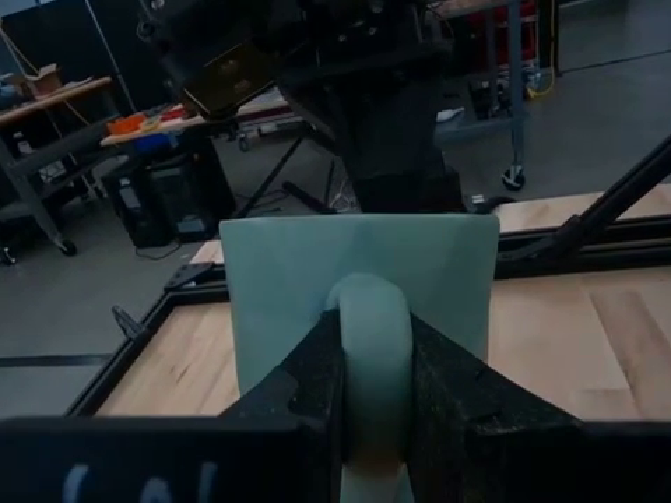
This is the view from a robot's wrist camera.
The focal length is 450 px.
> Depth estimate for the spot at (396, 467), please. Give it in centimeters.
approximately 8.8 centimeters
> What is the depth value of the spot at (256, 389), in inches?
approximately 2.6 inches
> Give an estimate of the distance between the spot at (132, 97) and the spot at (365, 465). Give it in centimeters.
approximately 474.4 centimeters
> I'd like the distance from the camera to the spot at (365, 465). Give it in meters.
approximately 0.087 meters
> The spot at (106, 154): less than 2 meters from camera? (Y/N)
N
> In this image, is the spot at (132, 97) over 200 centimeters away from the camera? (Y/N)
Y
